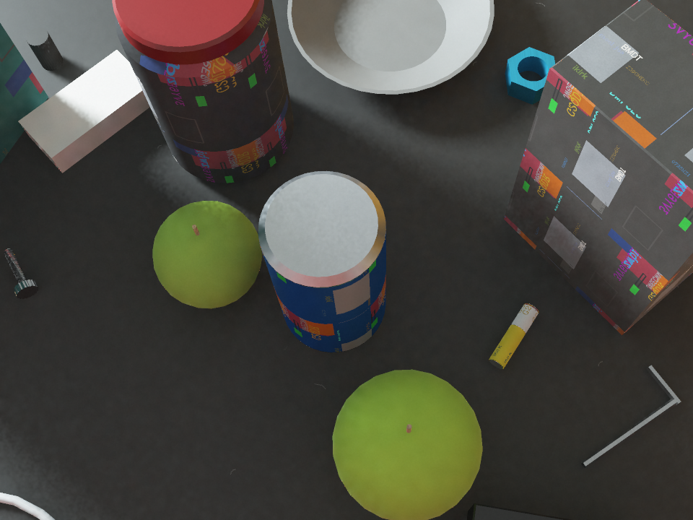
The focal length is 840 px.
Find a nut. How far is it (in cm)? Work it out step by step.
Pixel: (528, 63)
Edges: (517, 97), (536, 50)
Size in the image = √((536 - 517)² + (97 - 50)²) = 51 px
Actual size ≈ 3.6 cm
Depth = focal length · actual size / size in the image = 840 · 3.6 / 51 = 59.3 cm
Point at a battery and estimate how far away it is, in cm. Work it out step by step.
Pixel: (513, 336)
Edges: (495, 365), (532, 305)
Size in the image = √((532 - 495)² + (365 - 305)²) = 70 px
Actual size ≈ 4.6 cm
Depth = focal length · actual size / size in the image = 840 · 4.6 / 70 = 55.2 cm
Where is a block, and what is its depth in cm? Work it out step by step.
Pixel: (86, 111)
Edges: (68, 85), (108, 137)
Size in the image = √((108 - 68)² + (137 - 85)²) = 66 px
Actual size ≈ 4.6 cm
Depth = focal length · actual size / size in the image = 840 · 4.6 / 66 = 58.5 cm
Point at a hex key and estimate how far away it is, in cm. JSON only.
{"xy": [640, 423], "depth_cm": 49.9}
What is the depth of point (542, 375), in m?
0.517
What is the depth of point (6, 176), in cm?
58.7
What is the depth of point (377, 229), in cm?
42.6
